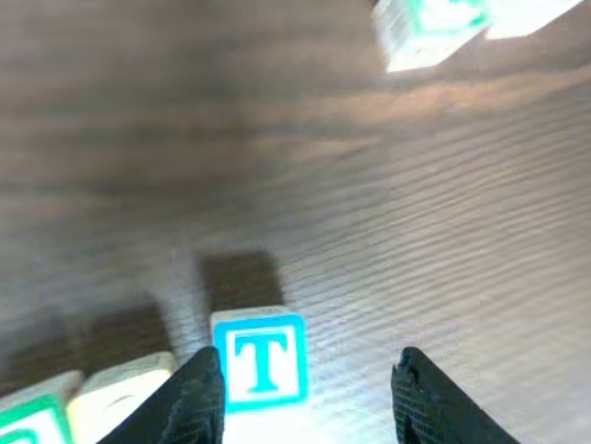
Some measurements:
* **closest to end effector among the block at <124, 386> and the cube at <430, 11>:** The block.
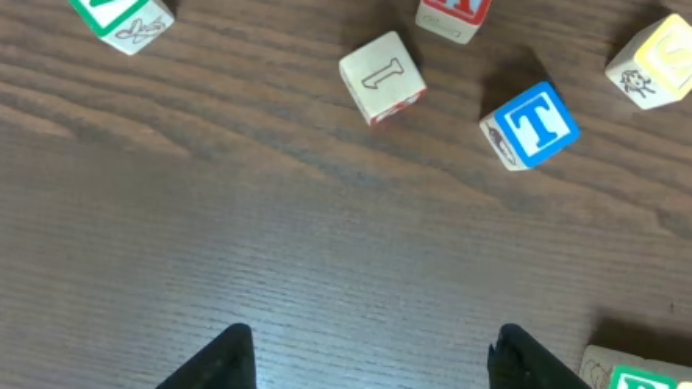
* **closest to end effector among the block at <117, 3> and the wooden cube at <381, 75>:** The wooden cube.
